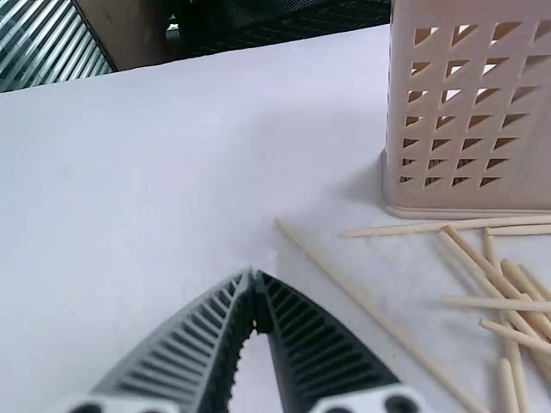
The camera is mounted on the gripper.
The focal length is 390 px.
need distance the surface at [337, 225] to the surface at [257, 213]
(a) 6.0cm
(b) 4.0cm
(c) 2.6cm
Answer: a
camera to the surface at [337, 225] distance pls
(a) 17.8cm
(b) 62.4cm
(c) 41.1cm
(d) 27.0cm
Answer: d
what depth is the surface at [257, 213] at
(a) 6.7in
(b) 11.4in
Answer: b
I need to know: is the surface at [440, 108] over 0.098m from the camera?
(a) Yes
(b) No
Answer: a
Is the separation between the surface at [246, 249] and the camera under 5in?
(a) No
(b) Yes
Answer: a
